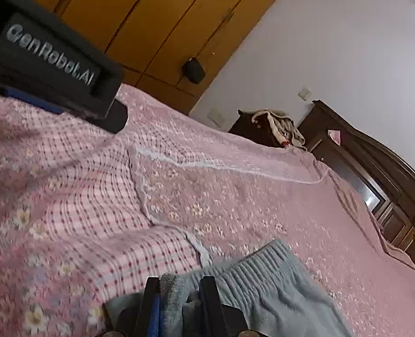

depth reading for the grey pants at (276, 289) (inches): 5.9
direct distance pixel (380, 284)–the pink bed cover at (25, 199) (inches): 33.5
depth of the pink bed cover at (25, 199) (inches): 5.7
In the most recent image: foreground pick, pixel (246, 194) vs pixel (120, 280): pixel (120, 280)
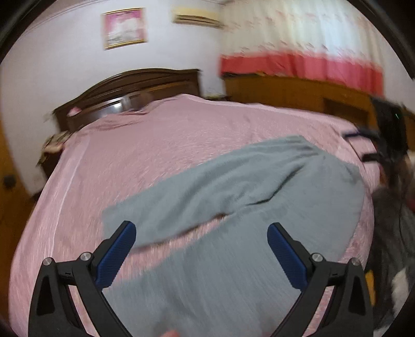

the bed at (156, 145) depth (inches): 27.5
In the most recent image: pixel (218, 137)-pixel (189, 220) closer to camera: pixel (189, 220)
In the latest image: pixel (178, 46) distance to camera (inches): 66.4
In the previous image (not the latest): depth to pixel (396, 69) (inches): 72.0
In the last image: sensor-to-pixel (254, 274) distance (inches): 7.0
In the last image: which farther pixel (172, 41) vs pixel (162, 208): pixel (172, 41)
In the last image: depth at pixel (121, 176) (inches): 20.0
